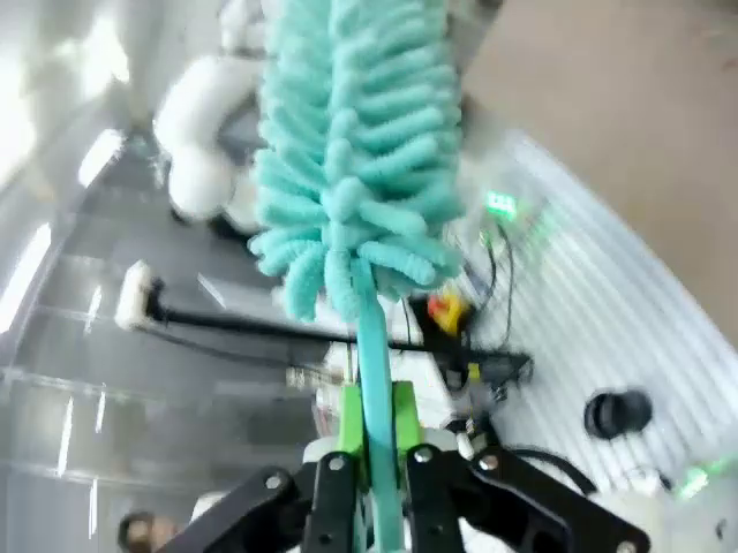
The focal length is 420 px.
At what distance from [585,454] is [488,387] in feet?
0.837

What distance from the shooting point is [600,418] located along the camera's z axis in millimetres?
457

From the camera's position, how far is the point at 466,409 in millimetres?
760

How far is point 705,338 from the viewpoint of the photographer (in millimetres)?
387

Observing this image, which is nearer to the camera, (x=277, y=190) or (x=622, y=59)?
(x=277, y=190)

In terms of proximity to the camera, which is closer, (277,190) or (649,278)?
(277,190)

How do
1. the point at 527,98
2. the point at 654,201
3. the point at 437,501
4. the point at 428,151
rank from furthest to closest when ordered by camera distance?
the point at 527,98 > the point at 654,201 > the point at 428,151 > the point at 437,501

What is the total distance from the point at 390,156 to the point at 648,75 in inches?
25.04

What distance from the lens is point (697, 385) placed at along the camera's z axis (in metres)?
0.382

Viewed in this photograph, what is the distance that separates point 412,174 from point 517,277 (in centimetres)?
67.7

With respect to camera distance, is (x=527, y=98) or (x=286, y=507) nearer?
(x=286, y=507)

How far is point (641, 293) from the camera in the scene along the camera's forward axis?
1.618 feet

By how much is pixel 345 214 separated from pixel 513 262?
70.2cm

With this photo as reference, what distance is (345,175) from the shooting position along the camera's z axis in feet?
0.438

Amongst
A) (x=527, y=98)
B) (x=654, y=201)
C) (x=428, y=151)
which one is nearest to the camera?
(x=428, y=151)

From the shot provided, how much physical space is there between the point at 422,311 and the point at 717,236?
634mm

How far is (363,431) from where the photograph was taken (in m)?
0.120

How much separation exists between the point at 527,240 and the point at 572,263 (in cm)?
12.5

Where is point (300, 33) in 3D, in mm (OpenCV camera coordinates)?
(-24, -102, 146)

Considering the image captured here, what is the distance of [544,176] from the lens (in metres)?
0.717

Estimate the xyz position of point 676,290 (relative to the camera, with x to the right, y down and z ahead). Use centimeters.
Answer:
(41.2, 0.2, 44.0)

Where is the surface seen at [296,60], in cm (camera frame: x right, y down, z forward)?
(-2.5, -8.9, 14.5)

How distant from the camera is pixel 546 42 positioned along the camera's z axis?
2.386 feet
